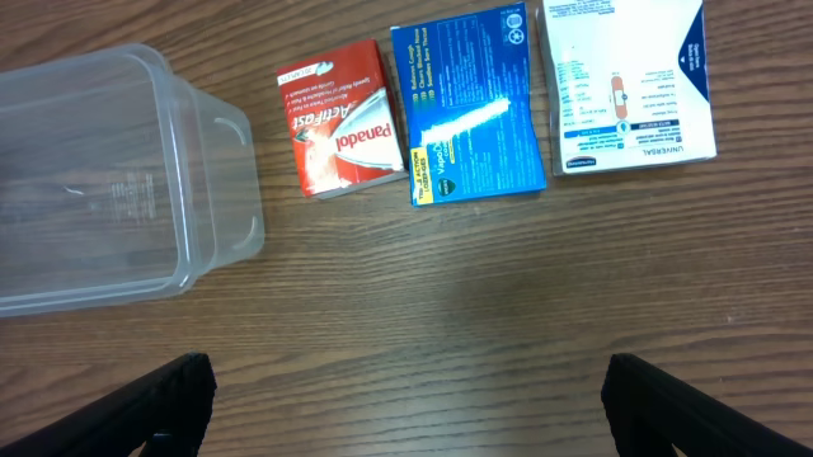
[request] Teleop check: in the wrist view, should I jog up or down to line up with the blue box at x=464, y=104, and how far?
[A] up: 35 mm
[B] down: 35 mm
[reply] [A]
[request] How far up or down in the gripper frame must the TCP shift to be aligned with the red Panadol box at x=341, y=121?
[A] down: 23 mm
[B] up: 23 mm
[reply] [B]
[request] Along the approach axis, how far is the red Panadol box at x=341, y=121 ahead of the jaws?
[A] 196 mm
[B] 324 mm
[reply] [A]
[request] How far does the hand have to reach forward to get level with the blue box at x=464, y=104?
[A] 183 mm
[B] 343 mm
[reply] [A]
